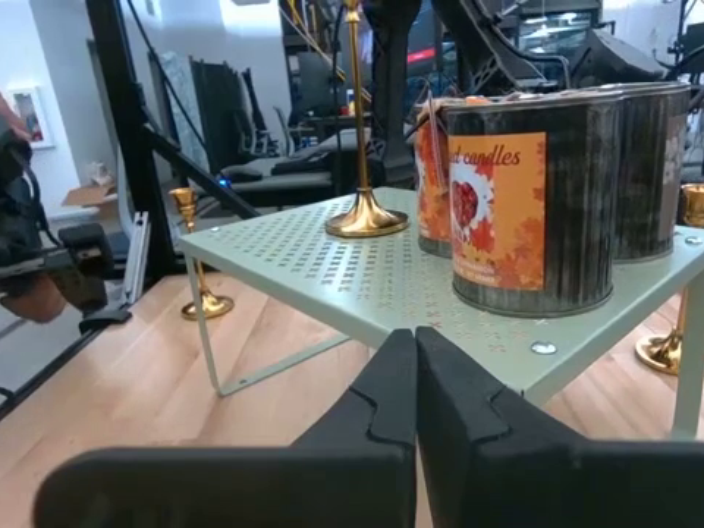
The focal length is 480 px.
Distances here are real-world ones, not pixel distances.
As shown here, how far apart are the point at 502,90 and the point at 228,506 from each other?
538mm

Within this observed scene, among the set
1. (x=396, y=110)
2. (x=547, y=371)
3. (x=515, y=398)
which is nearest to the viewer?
(x=515, y=398)

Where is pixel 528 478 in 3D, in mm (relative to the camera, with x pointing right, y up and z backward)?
(17, -21, -46)

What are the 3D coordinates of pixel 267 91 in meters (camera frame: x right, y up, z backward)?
(-0.588, 1.208, -3.369)

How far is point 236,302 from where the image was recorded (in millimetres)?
652

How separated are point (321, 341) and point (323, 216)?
0.560ft

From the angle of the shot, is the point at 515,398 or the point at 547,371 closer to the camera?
the point at 515,398

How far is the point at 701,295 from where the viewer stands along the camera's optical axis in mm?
293

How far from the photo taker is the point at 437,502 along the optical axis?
8.3 centimetres

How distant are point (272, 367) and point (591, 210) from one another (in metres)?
0.372

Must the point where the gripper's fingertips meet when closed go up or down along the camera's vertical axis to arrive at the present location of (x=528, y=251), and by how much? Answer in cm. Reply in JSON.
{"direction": "up", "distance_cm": 2.4}

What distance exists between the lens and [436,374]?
0.265 ft

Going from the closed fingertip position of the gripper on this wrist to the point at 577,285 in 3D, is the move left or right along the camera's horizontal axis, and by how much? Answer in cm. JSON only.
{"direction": "right", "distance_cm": 7.2}

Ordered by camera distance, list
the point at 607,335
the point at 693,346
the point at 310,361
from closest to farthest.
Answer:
the point at 607,335 → the point at 693,346 → the point at 310,361

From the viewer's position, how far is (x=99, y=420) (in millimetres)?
427

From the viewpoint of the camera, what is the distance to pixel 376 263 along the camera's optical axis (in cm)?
27.5

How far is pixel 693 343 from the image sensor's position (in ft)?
1.011

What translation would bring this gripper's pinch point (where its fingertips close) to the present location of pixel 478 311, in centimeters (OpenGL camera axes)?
(3.8, -0.1, -9.0)

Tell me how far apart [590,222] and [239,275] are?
20.3 cm

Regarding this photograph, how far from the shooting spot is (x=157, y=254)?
780 mm

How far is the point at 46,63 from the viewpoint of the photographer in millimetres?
2988

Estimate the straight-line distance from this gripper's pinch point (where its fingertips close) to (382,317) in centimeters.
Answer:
9.3

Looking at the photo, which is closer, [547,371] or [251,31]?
[547,371]

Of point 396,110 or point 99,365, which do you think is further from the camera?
point 396,110

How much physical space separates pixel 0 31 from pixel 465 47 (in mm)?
3382

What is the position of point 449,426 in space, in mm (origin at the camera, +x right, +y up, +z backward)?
(15, -25, -73)

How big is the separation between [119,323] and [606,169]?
0.613 m
